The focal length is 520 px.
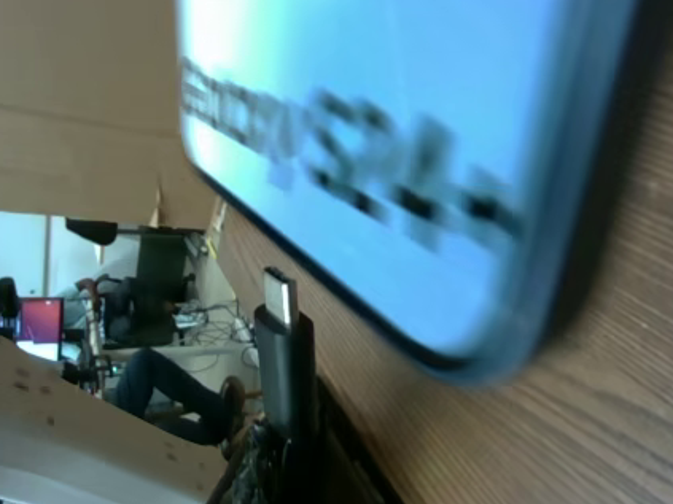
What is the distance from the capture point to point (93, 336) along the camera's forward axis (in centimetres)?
264.6

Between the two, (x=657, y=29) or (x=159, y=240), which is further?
(x=159, y=240)

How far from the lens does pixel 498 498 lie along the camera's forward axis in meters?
0.340

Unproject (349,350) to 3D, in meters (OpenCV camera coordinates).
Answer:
(0.011, 0.096, 0.503)

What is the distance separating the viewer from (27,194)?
695 mm

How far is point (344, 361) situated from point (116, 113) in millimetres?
481

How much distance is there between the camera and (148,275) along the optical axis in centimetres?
338.8

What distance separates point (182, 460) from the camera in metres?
0.310

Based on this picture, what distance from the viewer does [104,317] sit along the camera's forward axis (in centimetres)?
301.5

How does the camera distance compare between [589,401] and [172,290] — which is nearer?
[589,401]

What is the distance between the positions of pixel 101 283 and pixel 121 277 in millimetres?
222

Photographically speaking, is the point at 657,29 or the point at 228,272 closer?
the point at 657,29

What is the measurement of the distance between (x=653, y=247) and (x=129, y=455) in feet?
0.977

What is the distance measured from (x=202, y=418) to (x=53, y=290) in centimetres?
206.2

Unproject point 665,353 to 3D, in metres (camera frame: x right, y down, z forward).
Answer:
(0.161, 0.050, 0.261)

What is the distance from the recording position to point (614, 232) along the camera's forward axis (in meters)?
0.286

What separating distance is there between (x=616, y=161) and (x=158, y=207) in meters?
0.667

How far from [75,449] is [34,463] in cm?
1.9

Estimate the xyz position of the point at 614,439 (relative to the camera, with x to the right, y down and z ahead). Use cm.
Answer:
(14.7, 9.9, 27.9)

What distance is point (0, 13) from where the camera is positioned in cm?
60.6

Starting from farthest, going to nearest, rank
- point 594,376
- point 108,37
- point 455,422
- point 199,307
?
point 199,307, point 108,37, point 455,422, point 594,376

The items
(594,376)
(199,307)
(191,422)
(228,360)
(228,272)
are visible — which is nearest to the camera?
(594,376)

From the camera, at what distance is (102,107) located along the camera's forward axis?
2.289 ft
